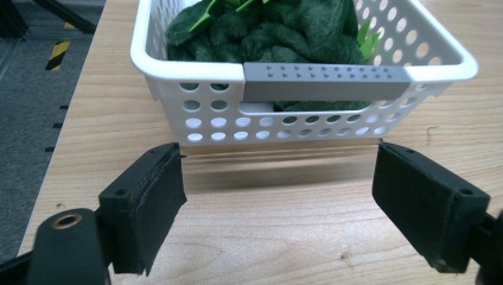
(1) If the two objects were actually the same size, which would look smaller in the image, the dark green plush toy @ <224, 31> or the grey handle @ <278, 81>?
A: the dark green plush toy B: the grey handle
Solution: A: the dark green plush toy
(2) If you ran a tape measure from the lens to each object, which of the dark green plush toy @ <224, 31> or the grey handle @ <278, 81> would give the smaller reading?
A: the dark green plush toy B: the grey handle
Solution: B: the grey handle
